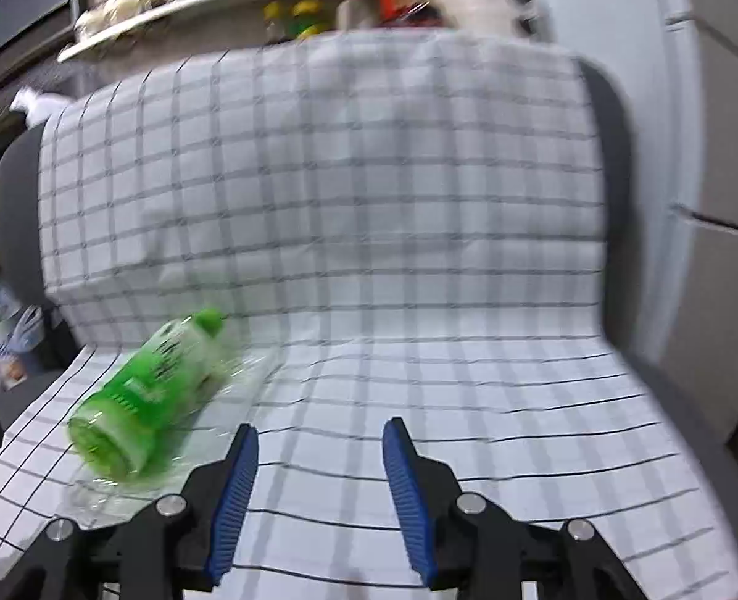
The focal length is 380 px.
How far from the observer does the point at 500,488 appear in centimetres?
22.1

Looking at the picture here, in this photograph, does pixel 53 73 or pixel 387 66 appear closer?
pixel 387 66

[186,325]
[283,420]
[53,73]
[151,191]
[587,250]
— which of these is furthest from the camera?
[53,73]

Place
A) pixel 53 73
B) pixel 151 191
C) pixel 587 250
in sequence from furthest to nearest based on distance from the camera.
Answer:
pixel 53 73 → pixel 587 250 → pixel 151 191

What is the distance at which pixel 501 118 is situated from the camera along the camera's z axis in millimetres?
353

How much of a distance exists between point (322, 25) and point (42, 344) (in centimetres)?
101.0

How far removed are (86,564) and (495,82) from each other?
46.2 centimetres

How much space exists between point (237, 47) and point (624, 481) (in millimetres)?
957

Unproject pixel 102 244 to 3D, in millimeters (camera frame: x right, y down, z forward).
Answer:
(-296, -72, 350)

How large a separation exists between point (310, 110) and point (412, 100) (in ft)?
0.34

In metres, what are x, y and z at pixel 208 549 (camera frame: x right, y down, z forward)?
(-0.030, 0.048, 0.057)

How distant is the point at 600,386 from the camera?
1.026 feet

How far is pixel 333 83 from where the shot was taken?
1.117 feet

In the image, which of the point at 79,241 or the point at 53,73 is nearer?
the point at 79,241

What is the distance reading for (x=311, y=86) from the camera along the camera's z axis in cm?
33.8

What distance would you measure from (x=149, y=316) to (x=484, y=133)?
42.7cm

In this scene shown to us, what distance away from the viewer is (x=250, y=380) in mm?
345

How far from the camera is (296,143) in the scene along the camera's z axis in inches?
13.63

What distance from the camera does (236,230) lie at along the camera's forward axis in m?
0.36

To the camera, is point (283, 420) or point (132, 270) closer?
point (283, 420)

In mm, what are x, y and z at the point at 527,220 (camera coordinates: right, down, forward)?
(168, -86, 372)

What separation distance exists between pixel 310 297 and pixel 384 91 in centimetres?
23.4

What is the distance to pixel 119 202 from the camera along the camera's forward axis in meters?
0.34
